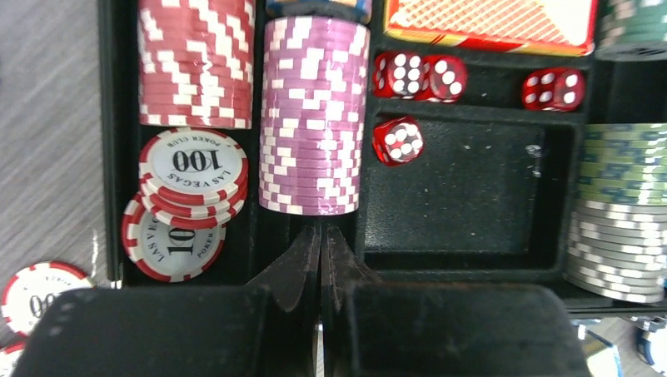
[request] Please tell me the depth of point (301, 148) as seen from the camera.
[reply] Its depth is about 12.4 centimetres.
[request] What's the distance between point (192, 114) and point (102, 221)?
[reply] ~8.5 centimetres
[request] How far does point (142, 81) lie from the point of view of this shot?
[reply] About 11.8 centimetres from the camera.
